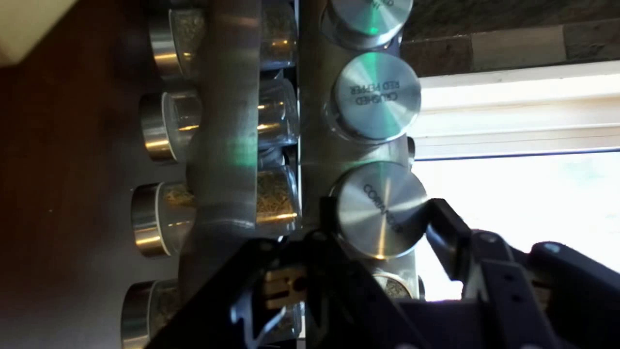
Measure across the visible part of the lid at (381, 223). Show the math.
Actual size ~ 4.2 cm
Opposite edges: (380, 161), (383, 259)
Apparent size = sqrt((383 - 380)**2 + (259 - 161)**2) = 98 px
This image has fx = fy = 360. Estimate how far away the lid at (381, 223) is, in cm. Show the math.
Distance = focal length * actual size / apparent size = 360 * 4.2 / 98 = 15.4 cm
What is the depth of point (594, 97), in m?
0.398
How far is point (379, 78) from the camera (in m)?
0.167
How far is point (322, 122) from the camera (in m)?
0.181
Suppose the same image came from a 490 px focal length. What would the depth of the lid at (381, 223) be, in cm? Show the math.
Distance = focal length * actual size / apparent size = 490 * 4.2 / 98 = 21.0 cm
